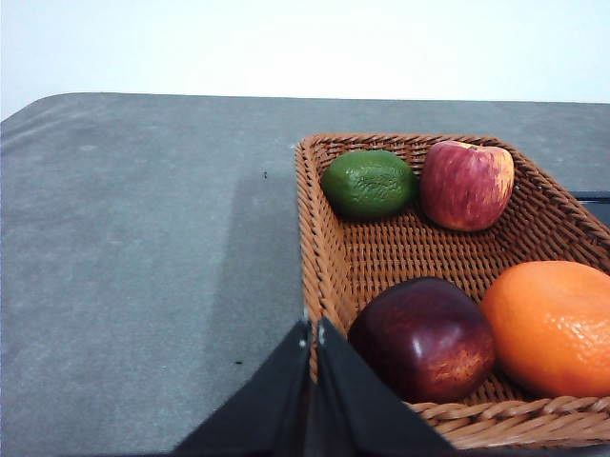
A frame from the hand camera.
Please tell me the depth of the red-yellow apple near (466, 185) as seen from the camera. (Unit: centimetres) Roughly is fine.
33 centimetres.

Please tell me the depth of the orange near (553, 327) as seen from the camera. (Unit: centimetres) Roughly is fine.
20 centimetres.

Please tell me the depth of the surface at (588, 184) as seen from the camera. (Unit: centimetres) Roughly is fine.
48 centimetres.

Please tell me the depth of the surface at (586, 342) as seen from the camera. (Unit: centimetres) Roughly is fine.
20 centimetres.

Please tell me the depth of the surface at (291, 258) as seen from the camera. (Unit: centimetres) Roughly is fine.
35 centimetres.

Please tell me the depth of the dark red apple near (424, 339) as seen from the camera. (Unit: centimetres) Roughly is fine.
19 centimetres.

